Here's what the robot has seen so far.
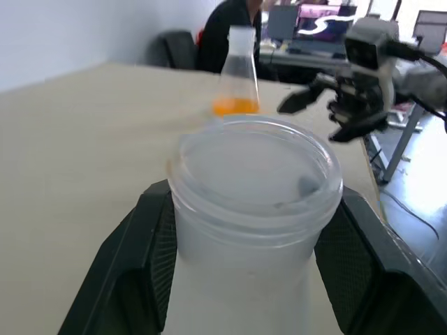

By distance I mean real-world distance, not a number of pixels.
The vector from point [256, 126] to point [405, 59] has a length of 24.7 centimetres.
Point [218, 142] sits 8.6 centimetres from the camera.
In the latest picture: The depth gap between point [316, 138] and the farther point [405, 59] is 17.0 centimetres.
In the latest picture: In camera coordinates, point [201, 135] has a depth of 8.6 centimetres.
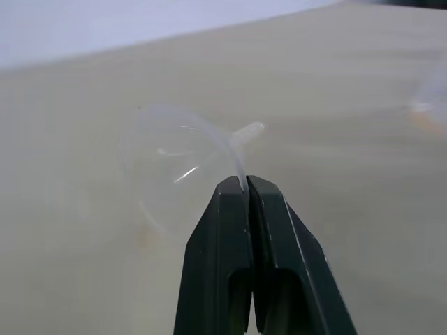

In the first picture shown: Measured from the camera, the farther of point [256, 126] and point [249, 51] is point [249, 51].
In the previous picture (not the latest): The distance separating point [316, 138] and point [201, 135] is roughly 3.6 centimetres.
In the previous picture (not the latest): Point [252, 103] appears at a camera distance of 46.3 centimetres.
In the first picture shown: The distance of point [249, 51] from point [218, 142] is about 37.8 centimetres.
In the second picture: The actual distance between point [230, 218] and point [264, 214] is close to 0.8 centimetres.
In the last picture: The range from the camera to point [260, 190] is 7.8 centimetres.
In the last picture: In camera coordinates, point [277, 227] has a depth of 6.5 centimetres.
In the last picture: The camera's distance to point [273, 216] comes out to 6.8 centimetres.
